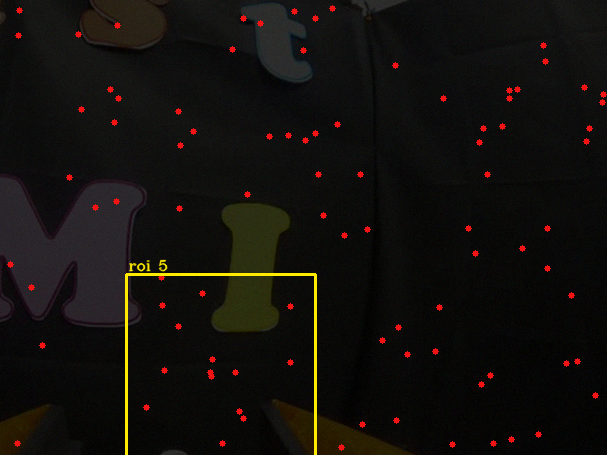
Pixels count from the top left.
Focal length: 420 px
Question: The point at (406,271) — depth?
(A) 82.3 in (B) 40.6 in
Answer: B

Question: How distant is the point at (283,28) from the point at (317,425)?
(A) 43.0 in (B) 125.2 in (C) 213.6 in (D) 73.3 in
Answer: A

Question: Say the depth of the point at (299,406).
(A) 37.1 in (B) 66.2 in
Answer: A

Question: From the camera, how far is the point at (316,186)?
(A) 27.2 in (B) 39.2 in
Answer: B

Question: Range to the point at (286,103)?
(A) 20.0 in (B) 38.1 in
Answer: B

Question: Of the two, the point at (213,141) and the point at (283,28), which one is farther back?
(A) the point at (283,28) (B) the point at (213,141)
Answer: A

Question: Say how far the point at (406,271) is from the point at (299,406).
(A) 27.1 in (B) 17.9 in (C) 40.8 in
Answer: B

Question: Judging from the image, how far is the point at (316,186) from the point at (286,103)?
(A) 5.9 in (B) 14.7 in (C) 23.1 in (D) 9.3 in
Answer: D

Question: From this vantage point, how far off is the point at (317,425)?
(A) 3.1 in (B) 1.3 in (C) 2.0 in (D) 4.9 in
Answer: D

